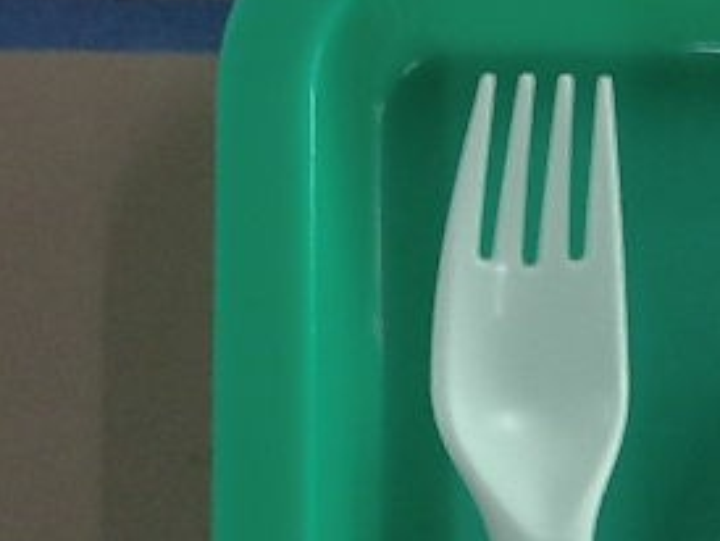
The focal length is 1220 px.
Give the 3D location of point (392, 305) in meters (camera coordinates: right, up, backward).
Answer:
(0.005, -0.006, -0.199)

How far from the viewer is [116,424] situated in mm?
202

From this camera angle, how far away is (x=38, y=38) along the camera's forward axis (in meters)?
0.205

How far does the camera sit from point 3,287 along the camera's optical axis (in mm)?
203

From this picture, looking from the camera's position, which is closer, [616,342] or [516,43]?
[616,342]

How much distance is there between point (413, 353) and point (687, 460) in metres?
0.049

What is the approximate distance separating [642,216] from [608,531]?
52mm

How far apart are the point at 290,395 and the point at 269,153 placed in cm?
3.4

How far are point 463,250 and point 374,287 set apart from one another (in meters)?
0.021

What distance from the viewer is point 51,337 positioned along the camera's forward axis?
0.665ft

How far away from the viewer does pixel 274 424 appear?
0.555 ft

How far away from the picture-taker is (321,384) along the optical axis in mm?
173

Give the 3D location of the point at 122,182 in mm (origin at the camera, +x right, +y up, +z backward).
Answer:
(-39, 15, -204)

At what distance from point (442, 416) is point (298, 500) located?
23 millimetres

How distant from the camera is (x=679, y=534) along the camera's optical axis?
0.201 metres

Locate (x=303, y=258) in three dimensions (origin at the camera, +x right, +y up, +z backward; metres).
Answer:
(-0.008, 0.002, -0.170)

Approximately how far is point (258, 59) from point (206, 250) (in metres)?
0.043

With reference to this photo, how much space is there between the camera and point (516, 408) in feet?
0.557

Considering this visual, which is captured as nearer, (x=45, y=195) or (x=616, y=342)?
(x=616, y=342)

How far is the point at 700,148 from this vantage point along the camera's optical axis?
0.203m

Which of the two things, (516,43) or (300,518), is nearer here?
(300,518)
